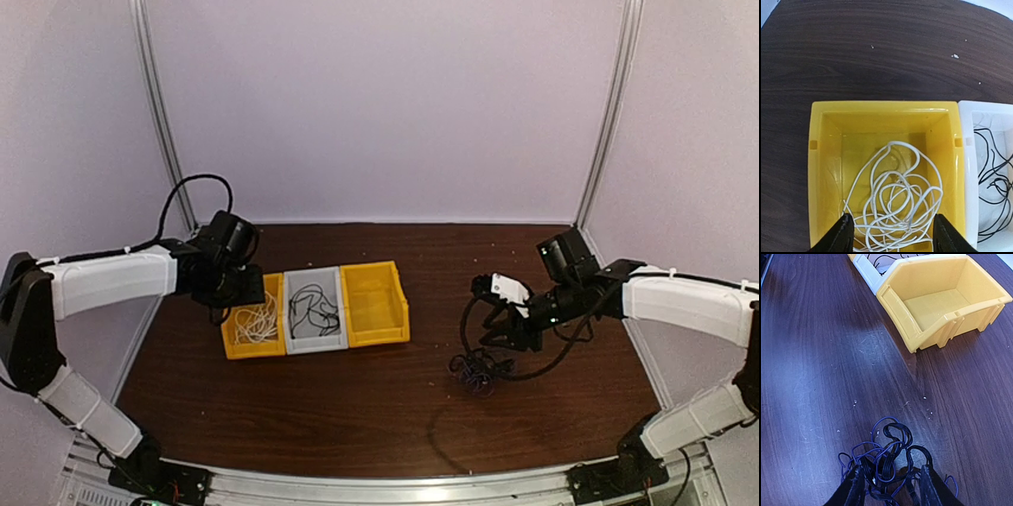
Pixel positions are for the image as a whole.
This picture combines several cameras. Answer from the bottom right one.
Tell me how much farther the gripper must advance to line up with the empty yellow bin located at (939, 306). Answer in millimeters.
255 millimeters
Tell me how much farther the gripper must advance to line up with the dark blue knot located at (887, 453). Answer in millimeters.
81 millimeters
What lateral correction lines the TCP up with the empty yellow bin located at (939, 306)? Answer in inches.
right 3.4 inches
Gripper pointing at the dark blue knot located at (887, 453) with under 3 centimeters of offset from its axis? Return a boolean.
false
